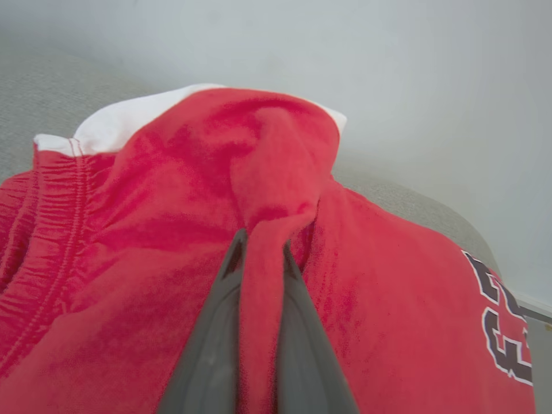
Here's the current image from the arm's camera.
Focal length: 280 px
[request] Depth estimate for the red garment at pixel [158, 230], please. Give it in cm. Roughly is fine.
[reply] about 14 cm
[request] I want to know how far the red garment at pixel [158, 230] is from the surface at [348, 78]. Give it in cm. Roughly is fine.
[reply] about 33 cm
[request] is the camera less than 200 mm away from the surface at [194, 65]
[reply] no
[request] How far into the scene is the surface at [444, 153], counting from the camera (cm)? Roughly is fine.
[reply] about 42 cm
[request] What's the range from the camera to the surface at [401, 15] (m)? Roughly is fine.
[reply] about 0.31 m
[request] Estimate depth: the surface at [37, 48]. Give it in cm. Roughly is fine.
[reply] about 24 cm
